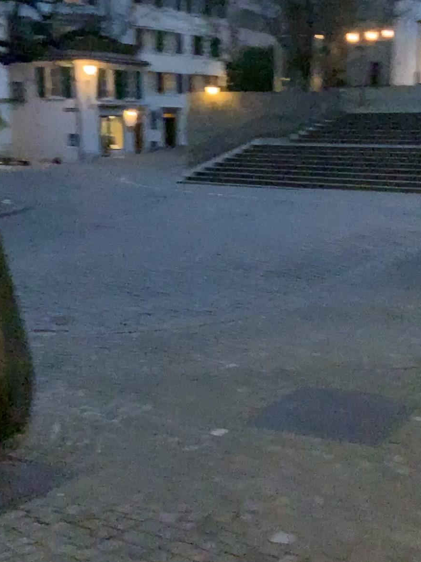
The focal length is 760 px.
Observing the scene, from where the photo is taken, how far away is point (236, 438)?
13.4ft

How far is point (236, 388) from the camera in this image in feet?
16.2

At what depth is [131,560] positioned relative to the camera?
2.76 metres

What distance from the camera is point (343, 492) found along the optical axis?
3.35 metres

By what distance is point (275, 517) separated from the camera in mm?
3120

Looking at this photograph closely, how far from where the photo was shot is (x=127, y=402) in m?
4.77

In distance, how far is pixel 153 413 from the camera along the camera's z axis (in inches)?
180

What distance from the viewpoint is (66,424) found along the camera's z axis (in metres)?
4.44
